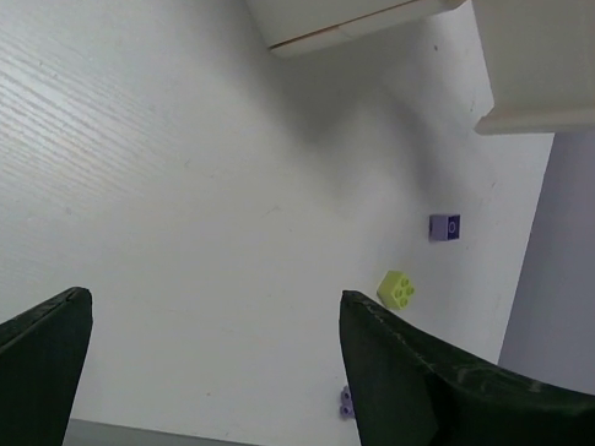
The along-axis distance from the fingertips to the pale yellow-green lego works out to 0.218 m.
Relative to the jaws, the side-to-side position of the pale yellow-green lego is 0.187 m to the right.
